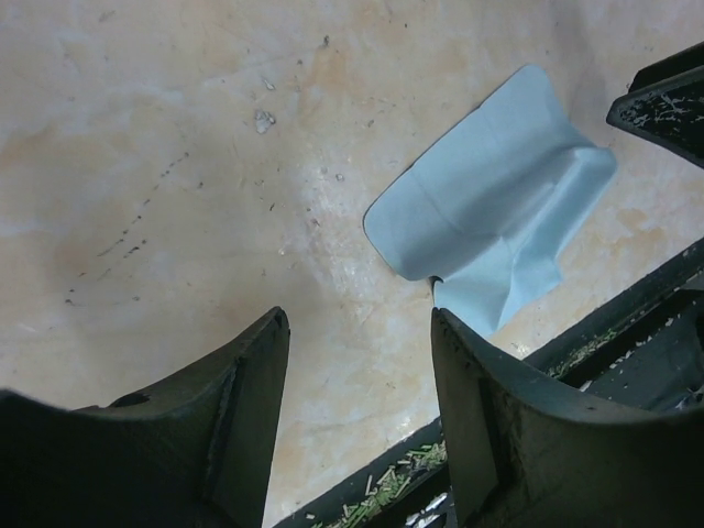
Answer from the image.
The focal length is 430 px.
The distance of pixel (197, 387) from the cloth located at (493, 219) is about 16.5 centimetres.
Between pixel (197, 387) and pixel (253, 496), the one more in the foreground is pixel (197, 387).
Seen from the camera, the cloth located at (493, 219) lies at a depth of 20.8 centimetres.
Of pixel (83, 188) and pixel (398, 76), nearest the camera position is pixel (83, 188).
